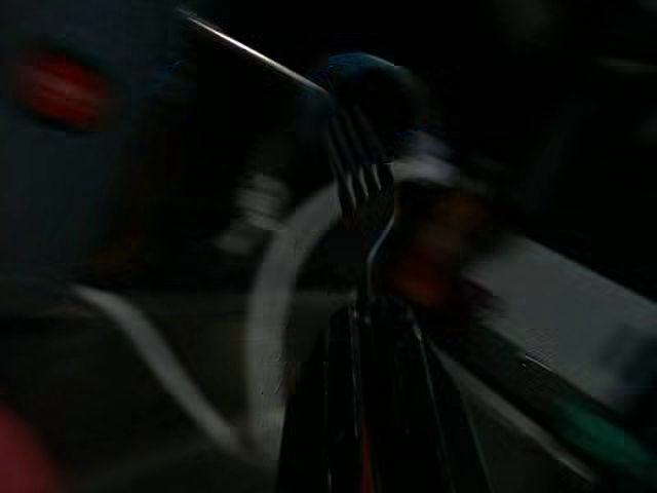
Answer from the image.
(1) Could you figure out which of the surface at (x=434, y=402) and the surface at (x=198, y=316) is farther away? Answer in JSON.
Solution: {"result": "surface at (x=198, y=316)"}
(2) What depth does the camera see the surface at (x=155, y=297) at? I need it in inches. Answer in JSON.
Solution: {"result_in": 15.9}
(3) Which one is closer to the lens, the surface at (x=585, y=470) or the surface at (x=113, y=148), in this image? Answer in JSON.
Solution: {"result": "surface at (x=113, y=148)"}
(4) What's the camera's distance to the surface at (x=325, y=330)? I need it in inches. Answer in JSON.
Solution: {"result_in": 3.5}
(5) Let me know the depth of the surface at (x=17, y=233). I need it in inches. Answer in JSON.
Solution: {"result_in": 10.4}
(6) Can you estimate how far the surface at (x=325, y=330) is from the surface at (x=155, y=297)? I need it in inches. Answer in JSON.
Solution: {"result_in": 14.1}
